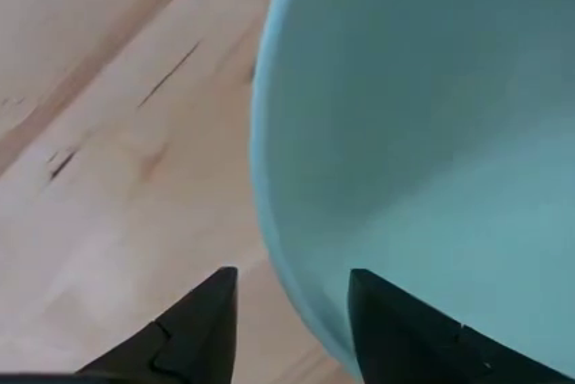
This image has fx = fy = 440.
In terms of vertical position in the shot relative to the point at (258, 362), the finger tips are further up.
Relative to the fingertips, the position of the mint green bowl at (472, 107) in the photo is higher.
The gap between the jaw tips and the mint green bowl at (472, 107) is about 96 millimeters.
